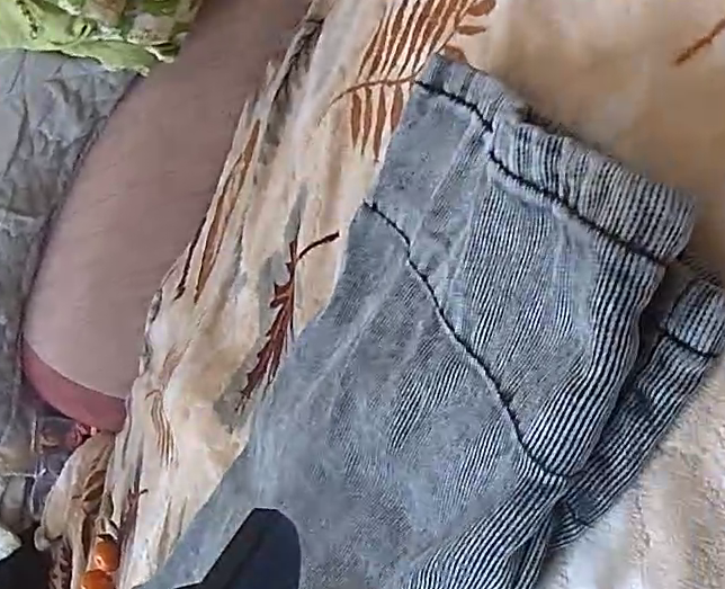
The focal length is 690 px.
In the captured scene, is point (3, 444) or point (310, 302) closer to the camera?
point (310, 302)

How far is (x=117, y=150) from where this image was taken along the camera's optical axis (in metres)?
0.757

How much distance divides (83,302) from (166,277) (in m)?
0.133

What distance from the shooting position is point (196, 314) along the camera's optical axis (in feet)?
1.904

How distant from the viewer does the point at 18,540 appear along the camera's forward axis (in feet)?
3.249

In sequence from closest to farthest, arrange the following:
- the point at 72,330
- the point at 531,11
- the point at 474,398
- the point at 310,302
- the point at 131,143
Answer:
the point at 474,398 < the point at 531,11 < the point at 310,302 < the point at 131,143 < the point at 72,330

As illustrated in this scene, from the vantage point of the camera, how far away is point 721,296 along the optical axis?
0.126m

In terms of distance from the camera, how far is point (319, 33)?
0.535 m

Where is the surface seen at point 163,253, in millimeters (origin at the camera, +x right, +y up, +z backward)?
(-242, 49, -813)

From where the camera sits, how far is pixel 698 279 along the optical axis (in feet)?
0.431

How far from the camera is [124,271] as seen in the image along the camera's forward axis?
0.821 metres

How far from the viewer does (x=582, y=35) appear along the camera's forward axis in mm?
213

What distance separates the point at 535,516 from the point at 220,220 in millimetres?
540

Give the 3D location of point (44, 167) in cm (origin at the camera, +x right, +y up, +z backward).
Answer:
(-38.4, 15.0, -75.3)

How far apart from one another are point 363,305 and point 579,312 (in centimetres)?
13.9

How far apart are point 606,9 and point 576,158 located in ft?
0.328

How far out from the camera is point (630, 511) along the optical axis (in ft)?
0.467

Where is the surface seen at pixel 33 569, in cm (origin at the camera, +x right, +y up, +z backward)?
(-57.2, -43.5, -99.8)

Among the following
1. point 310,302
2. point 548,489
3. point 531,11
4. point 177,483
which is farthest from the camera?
point 177,483

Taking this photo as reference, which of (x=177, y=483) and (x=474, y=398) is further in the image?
(x=177, y=483)

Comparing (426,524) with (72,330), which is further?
(72,330)

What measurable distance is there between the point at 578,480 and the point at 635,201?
0.214ft

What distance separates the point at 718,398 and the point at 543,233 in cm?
5.7
